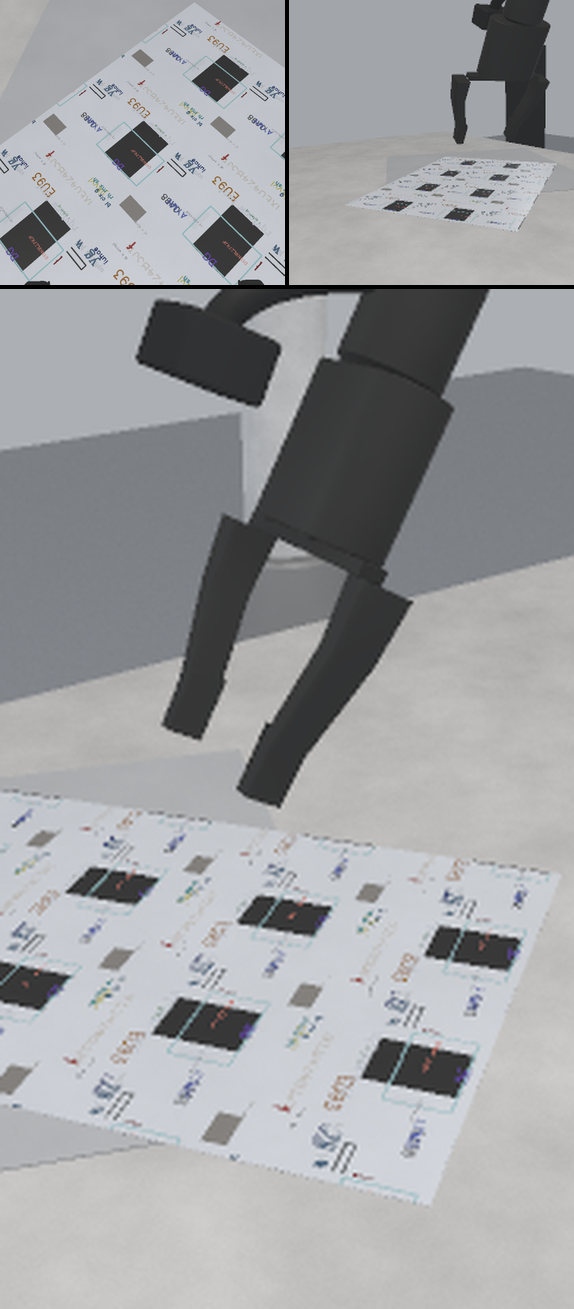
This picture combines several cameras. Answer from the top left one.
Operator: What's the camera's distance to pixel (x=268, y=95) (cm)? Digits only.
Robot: 23.8
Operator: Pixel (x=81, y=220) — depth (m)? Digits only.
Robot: 0.211
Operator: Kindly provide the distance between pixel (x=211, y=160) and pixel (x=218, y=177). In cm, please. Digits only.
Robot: 1.2
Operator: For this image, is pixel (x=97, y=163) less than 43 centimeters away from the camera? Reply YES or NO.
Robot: YES
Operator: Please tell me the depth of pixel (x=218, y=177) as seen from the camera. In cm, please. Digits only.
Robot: 21.6
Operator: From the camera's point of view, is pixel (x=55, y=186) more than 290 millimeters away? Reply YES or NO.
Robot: NO
